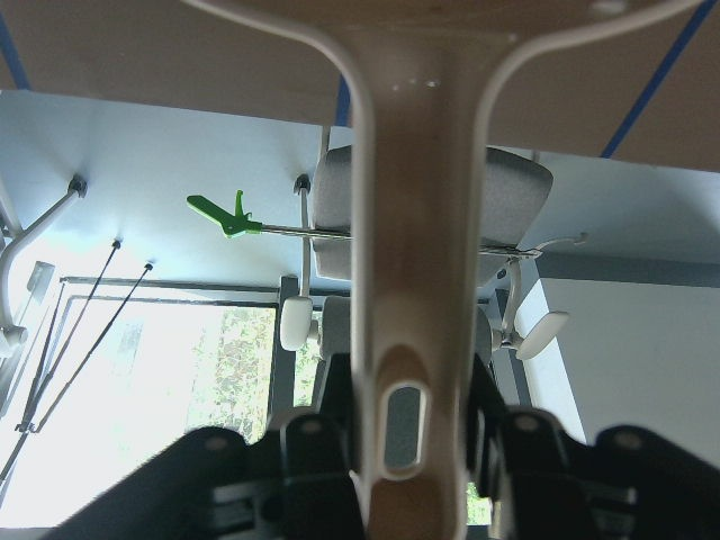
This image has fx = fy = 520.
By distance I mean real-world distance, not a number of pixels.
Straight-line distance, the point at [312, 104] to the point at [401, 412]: 32.2 centimeters.
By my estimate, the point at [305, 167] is 147.0 centimeters from the camera.
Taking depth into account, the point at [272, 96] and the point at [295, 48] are 4.6 centimeters apart.
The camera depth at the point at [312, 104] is 41.3 centimeters.
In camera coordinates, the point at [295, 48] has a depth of 37.3 centimeters.
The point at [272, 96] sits 40.6 centimeters from the camera.
